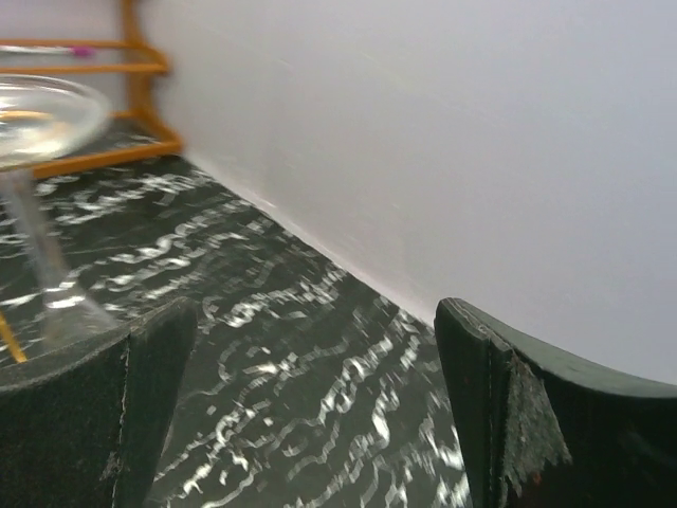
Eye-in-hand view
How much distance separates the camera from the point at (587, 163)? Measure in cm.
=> 41.8 cm
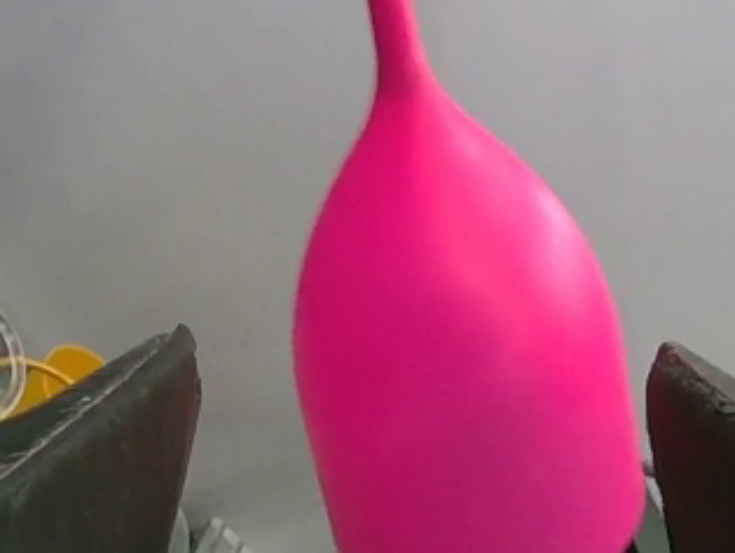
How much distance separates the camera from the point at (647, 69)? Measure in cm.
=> 75.5 cm
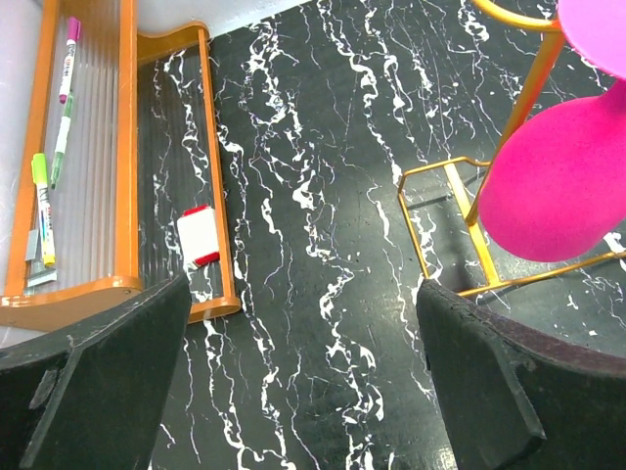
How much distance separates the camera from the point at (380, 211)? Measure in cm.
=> 48.4 cm
